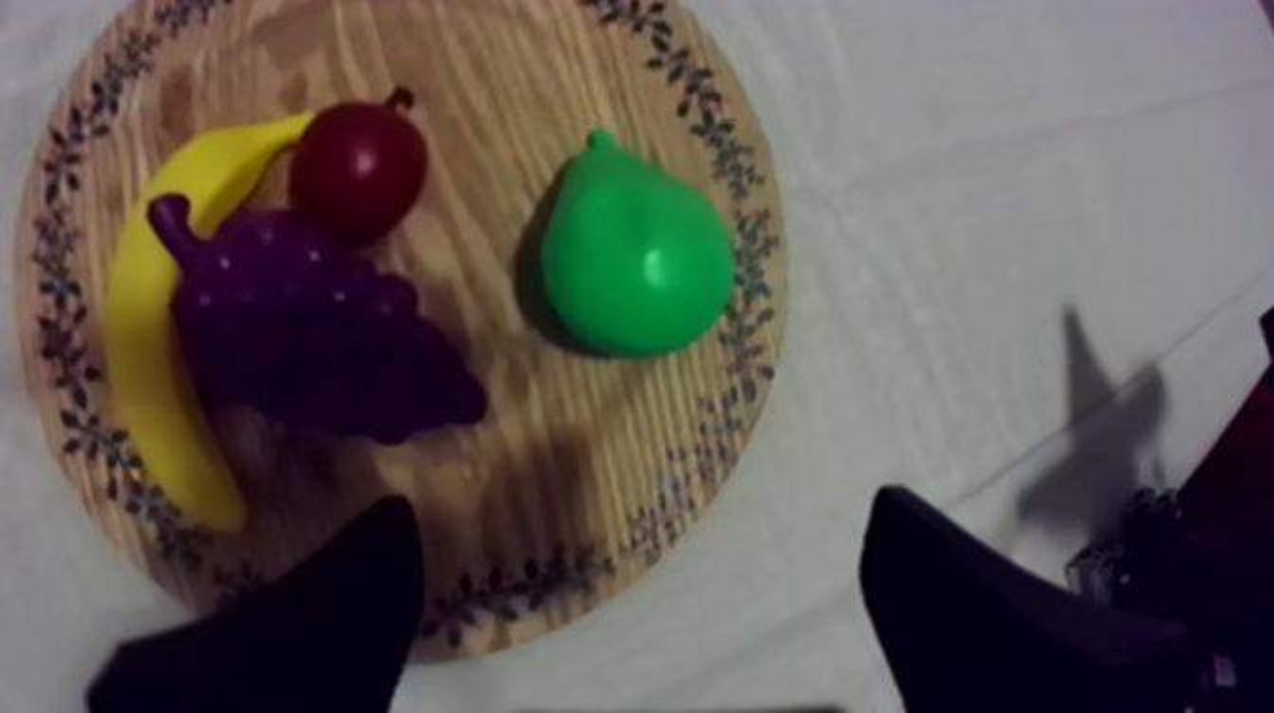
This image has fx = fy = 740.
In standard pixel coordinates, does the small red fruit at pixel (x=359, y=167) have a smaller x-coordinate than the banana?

No

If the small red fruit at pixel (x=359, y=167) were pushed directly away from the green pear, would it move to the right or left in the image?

Left

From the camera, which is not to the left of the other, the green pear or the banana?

The green pear

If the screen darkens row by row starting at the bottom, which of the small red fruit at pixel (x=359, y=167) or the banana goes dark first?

The banana

